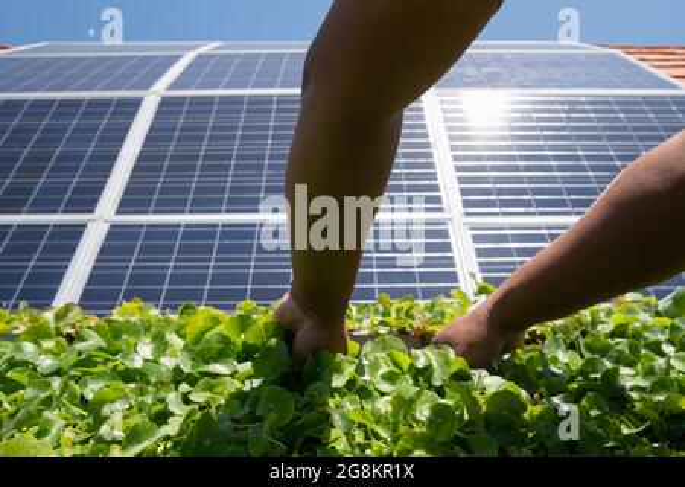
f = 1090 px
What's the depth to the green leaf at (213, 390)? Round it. 1.05 meters.
